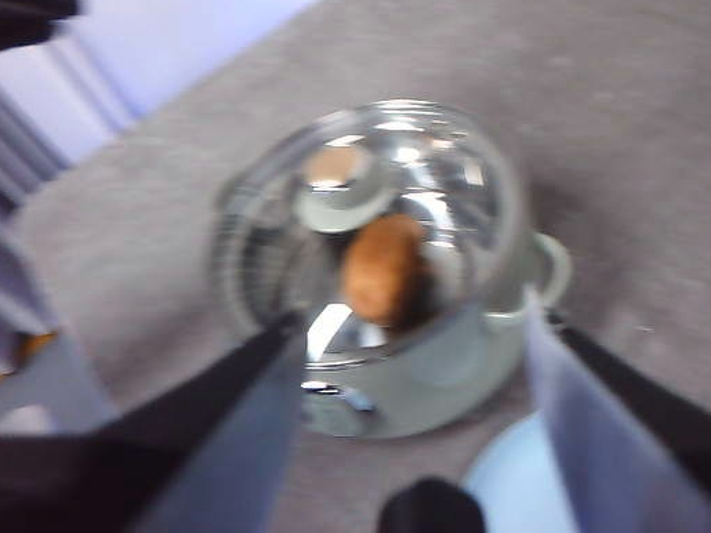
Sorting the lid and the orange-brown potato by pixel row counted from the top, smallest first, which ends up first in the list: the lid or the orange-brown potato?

the lid

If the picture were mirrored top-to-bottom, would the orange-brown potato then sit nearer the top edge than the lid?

yes

